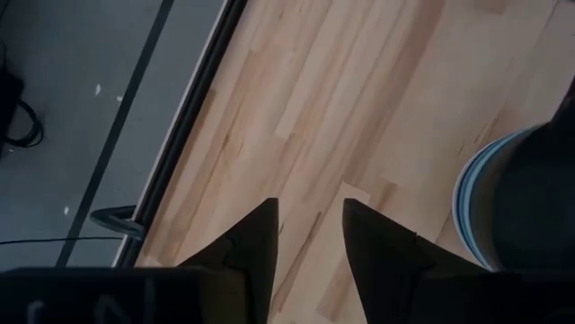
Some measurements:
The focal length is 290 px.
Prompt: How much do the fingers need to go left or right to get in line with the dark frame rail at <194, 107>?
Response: left by 16.2 cm

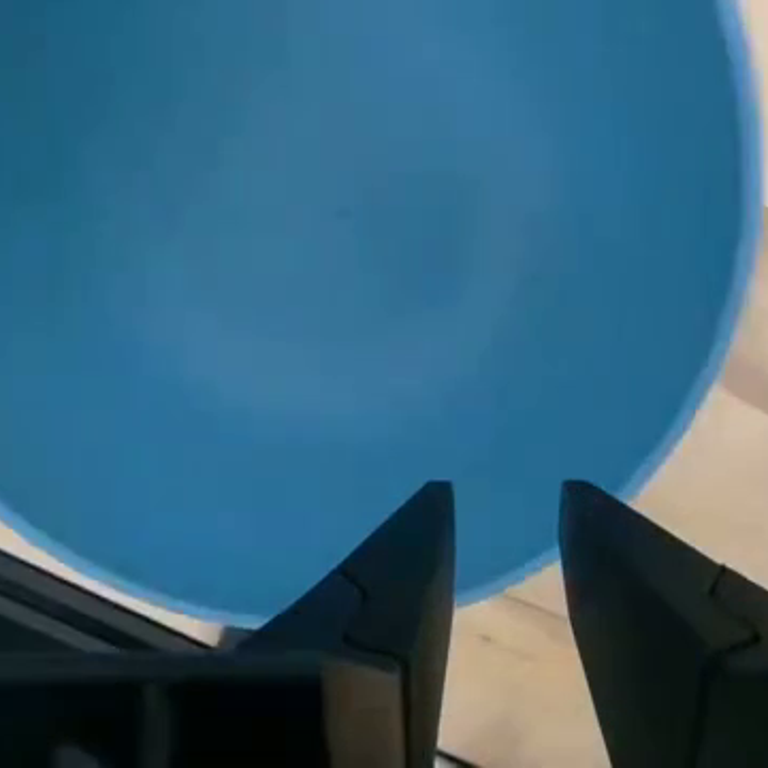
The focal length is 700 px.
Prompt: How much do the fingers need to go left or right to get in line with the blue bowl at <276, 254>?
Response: left by 5.5 cm

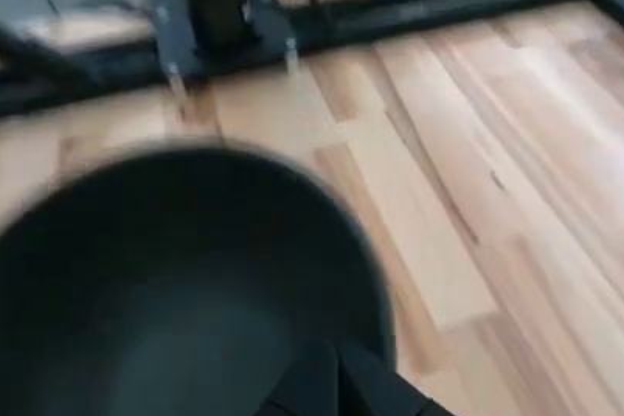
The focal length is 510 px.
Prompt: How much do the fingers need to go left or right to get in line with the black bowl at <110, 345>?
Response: left by 7.8 cm

